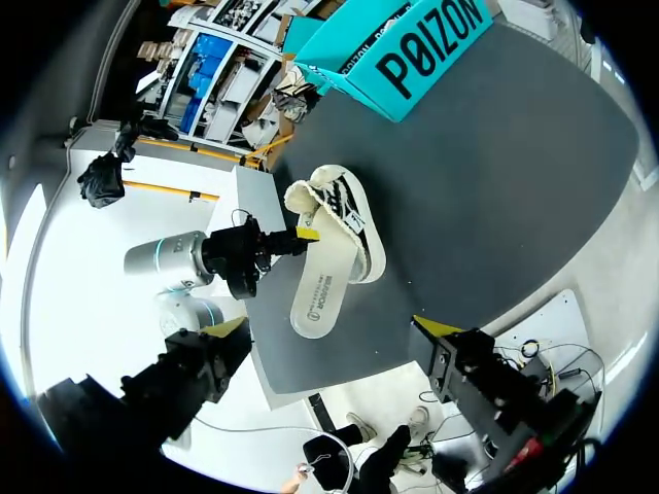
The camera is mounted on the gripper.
Query: Is the gap between the camera and the shoe @ <345, 205> smaller than 200 millimetres? (yes/no)
Result: No.
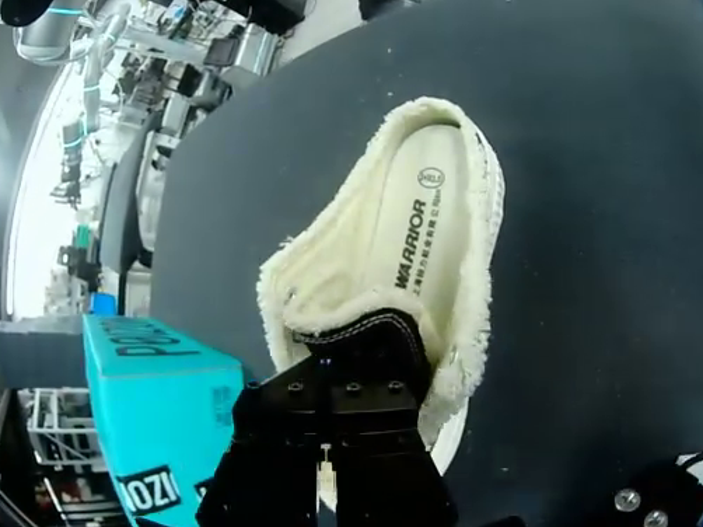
Query: Is the gap between the camera and the tongue @ <362, 335> smaller than 47 millimetres? (yes/no)
Result: No.
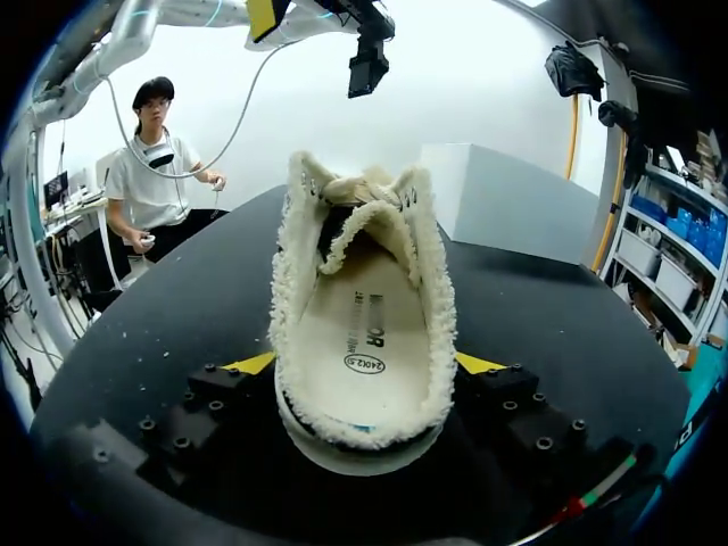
Query: Is the gap between the camera and the point at <290, 87> smaller than 2000 millimetres? (yes/no)
Result: Yes.
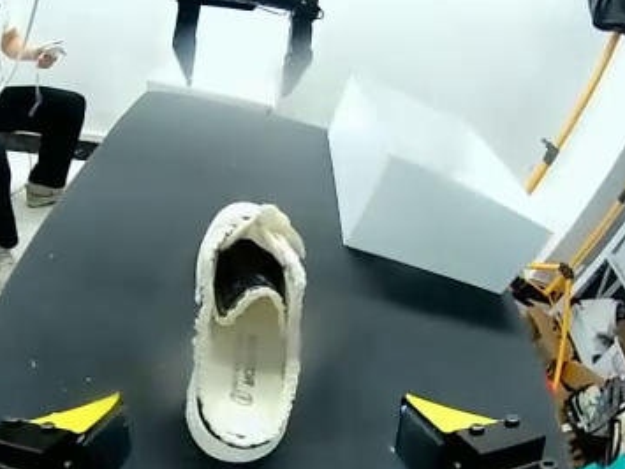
Query: Is the gap between the camera and the point at <27, 242> smaller than 2000 millimetres? (yes/no)
Result: Yes.
